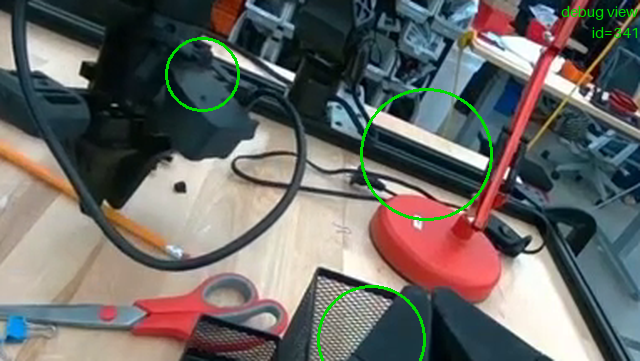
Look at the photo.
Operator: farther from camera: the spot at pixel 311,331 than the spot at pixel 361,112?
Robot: No
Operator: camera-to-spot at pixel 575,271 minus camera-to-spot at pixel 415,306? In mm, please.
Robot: 552 mm more distance.
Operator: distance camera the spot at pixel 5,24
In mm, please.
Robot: It's 605 mm away.
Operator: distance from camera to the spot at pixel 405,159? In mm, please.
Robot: Roughly 700 mm.
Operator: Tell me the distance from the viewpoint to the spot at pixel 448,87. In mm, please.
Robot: About 2343 mm from the camera.
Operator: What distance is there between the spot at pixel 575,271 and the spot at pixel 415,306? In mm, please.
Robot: Straight line: 638 mm.
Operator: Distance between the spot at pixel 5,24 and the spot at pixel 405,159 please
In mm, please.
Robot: 469 mm
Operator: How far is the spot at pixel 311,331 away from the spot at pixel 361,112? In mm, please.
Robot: roughly 485 mm
